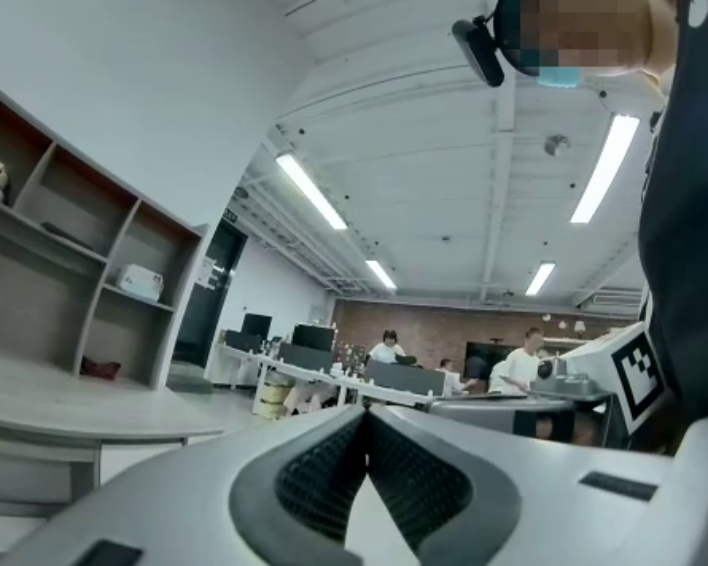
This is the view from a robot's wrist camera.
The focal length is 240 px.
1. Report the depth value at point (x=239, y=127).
In this image, the depth of point (x=239, y=127) is roughly 0.996 metres.
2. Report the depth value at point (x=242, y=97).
In this image, the depth of point (x=242, y=97) is roughly 0.972 metres.
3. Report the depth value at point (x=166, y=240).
In this image, the depth of point (x=166, y=240) is roughly 0.763 metres.
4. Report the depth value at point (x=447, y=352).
In this image, the depth of point (x=447, y=352) is roughly 4.430 metres.
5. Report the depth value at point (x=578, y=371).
In this image, the depth of point (x=578, y=371) is roughly 0.144 metres.
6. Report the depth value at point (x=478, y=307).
In this image, the depth of point (x=478, y=307) is roughly 4.535 metres.
